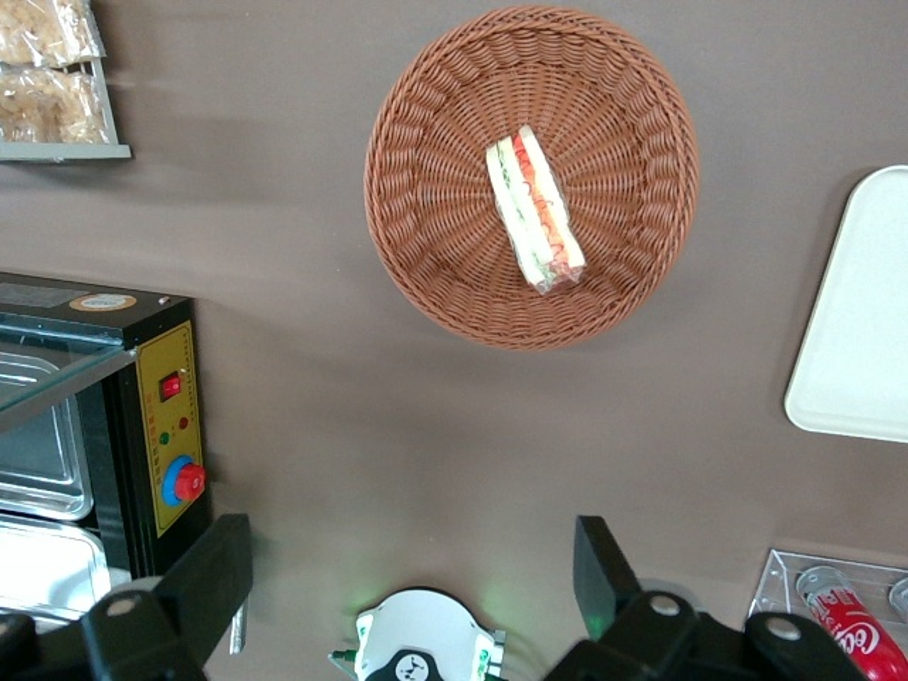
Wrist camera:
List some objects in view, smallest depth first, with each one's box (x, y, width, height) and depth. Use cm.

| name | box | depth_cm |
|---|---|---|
| wrapped sandwich | [487, 125, 99, 169] | 45.6 |
| gray rack | [0, 58, 132, 105] | 47.2 |
| brown wicker basket | [365, 6, 333, 343] | 50.0 |
| packaged bread | [0, 68, 109, 75] | 50.2 |
| white tray | [785, 166, 123, 277] | 55.6 |
| black toaster oven | [0, 274, 211, 356] | 55.7 |
| metal baking tray | [0, 350, 94, 171] | 60.0 |
| red soda can | [796, 566, 112, 115] | 60.4 |
| metal baking tray | [0, 514, 111, 115] | 64.0 |

